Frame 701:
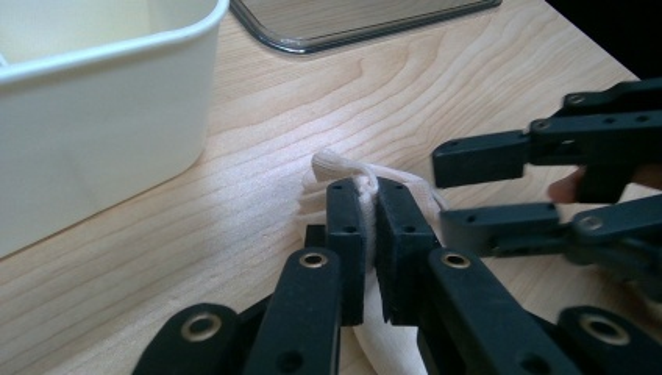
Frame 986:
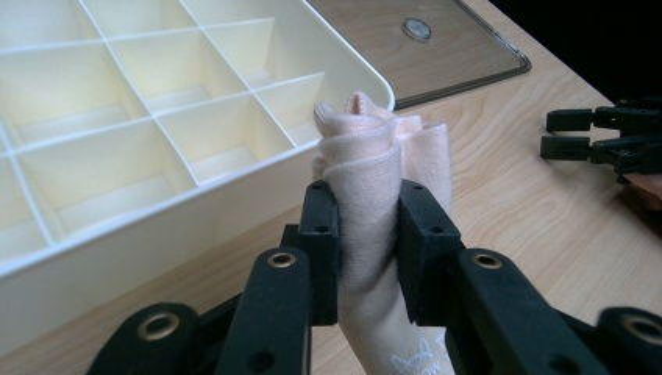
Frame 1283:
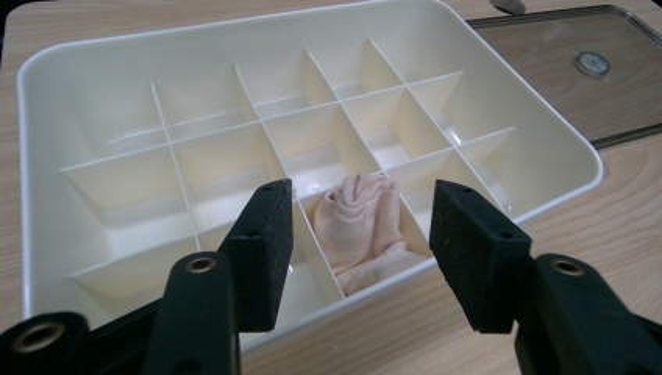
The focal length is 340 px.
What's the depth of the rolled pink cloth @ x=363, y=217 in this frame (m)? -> 0.185
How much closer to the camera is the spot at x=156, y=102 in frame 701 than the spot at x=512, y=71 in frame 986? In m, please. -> 0.325
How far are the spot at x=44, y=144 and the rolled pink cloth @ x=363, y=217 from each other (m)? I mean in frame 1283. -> 0.180
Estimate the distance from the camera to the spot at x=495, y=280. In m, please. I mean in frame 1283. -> 0.073
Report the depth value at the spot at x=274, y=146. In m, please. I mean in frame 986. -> 0.207
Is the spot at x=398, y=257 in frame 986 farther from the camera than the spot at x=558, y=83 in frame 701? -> No
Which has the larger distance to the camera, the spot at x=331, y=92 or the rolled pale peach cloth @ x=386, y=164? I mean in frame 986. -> spot at x=331, y=92
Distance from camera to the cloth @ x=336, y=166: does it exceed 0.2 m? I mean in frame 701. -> No
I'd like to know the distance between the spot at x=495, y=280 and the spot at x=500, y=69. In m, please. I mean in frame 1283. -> 0.221
